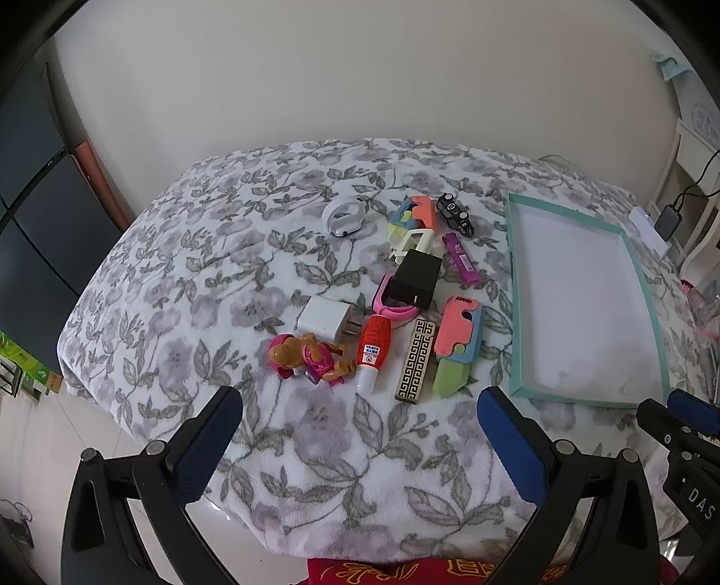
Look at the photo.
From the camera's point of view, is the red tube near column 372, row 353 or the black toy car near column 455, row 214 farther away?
the black toy car
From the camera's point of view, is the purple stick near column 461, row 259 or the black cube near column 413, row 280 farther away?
the purple stick
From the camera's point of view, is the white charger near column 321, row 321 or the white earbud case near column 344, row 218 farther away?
the white earbud case
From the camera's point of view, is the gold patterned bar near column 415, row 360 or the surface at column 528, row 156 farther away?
the surface at column 528, row 156
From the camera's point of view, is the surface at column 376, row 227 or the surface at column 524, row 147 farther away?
the surface at column 524, row 147
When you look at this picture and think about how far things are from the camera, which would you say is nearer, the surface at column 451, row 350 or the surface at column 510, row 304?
the surface at column 451, row 350
